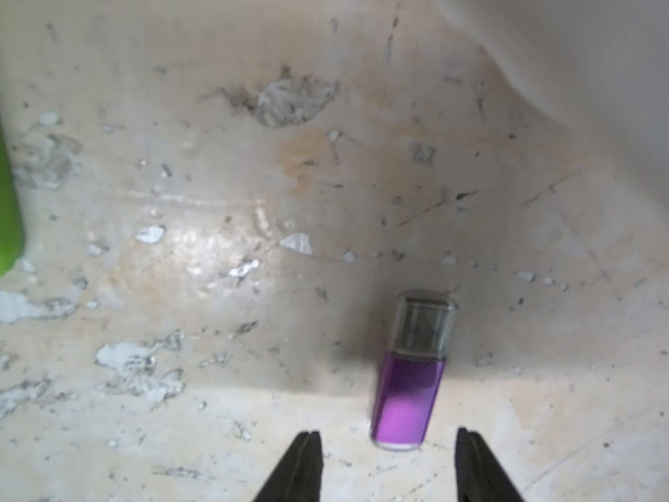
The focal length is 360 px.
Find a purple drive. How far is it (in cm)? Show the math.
Pixel: (417, 351)
Opposite edges: (384, 363), (440, 377)
Span in the image = √((440 - 384)² + (377 - 363)²) = 58 px
Physical span ≈ 1.7 cm
Depth = focal length · physical span / span in the image = 360 · 1.7 / 58 = 10.6 cm
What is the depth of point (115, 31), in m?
0.070
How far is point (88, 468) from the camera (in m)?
0.115
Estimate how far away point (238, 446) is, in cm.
11.6
